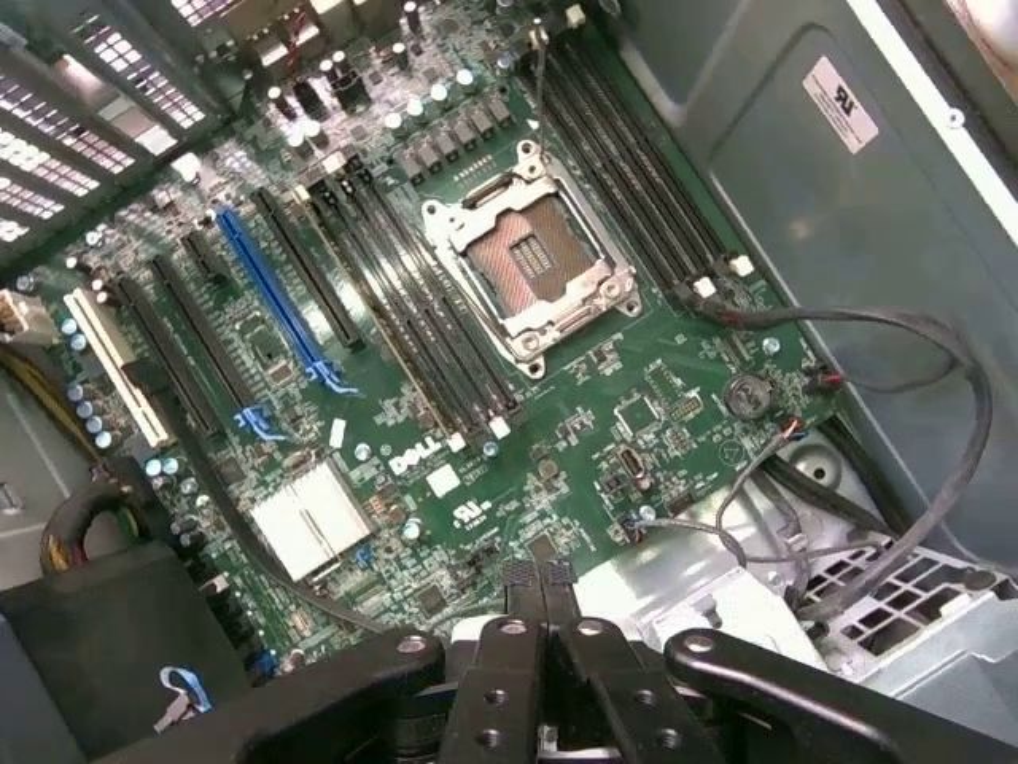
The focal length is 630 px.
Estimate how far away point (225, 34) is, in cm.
28.9
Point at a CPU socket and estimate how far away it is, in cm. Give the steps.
Pixel: (528, 253)
Edges: (484, 185), (578, 330)
Span in pixels = √((578 - 484)² + (330 - 185)²) = 173 px
True span ≈ 8.5 cm
Distance from the camera = focal length × true span / span in pixels = 630 × 8.5 / 173 = 31.0 cm
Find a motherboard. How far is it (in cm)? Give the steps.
Pixel: (404, 311)
Edges: (161, 497), (680, 154)
Span in pixels = √((680 - 161)² + (497 - 154)²) = 622 px
True span ≈ 30.8 cm
Distance from the camera = focal length × true span / span in pixels = 630 × 30.8 / 622 = 31.2 cm
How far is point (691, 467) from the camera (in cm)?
30.3
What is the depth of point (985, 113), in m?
0.157
